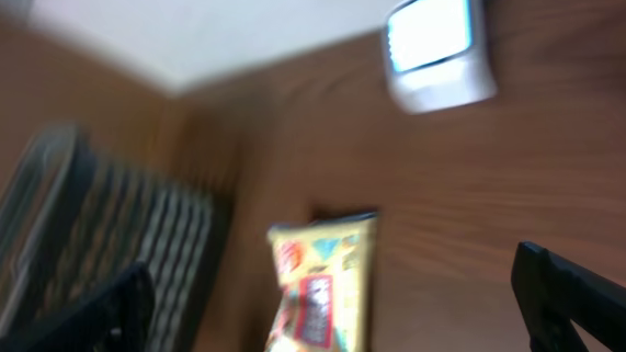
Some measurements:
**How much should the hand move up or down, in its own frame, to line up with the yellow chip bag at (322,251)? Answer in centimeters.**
21.1 cm down.

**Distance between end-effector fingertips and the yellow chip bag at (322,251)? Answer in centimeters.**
33.8 cm.

